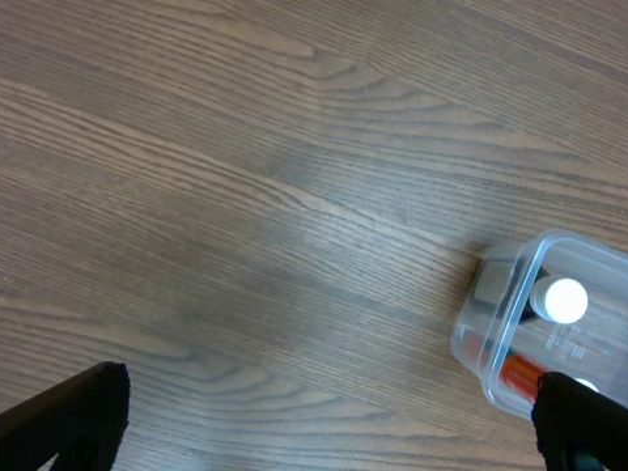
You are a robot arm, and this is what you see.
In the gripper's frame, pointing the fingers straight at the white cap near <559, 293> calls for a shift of 5.9 inches right and 3.2 inches down.
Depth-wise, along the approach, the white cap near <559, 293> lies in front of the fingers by 6.3 inches.
